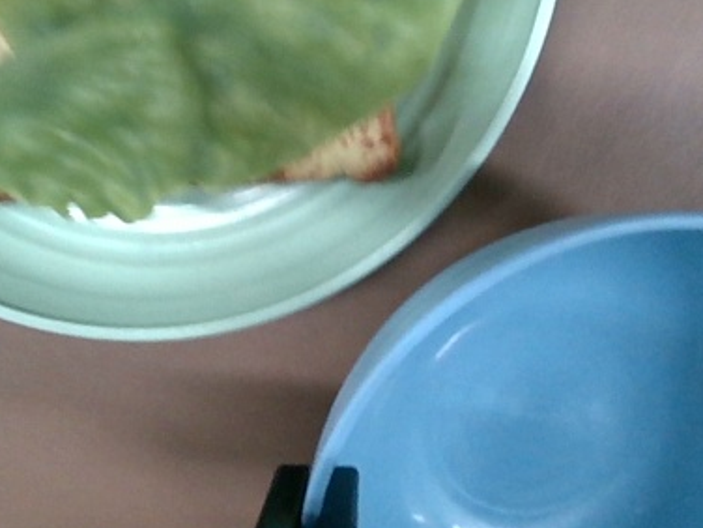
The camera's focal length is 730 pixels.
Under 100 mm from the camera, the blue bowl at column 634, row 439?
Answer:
no
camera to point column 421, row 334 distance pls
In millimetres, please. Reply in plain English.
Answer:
The depth of point column 421, row 334 is 132 mm.
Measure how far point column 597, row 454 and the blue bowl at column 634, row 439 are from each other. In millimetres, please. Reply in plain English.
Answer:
The vector from point column 597, row 454 to the blue bowl at column 634, row 439 has a length of 10 mm.
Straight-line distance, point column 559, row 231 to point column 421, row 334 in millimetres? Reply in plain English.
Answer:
The straight-line distance between point column 559, row 231 and point column 421, row 334 is 33 mm.
